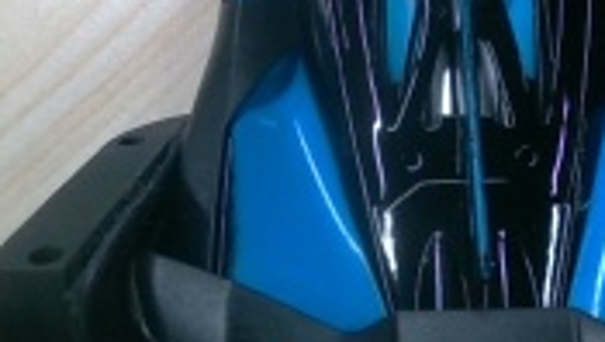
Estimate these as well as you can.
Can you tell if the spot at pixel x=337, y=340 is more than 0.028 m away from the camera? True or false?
true
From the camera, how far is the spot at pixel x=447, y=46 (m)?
0.076 m
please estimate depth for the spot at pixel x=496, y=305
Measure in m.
0.067 m
